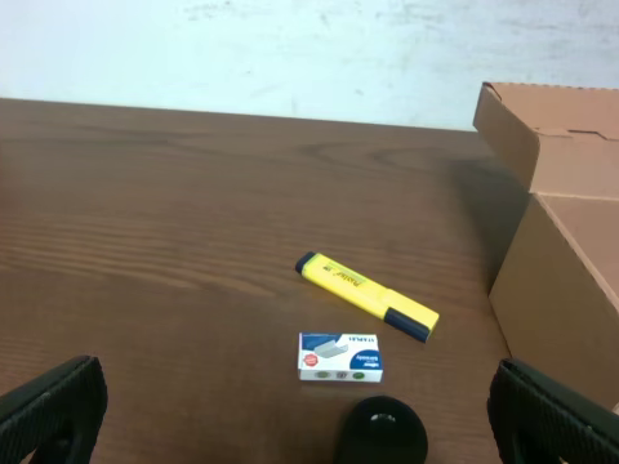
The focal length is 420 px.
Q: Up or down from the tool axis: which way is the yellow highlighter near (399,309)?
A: down
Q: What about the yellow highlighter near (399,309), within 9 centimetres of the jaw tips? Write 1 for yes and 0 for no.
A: 0
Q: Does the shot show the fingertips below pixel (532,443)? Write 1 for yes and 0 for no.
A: 0
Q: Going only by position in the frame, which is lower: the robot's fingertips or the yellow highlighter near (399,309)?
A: the robot's fingertips
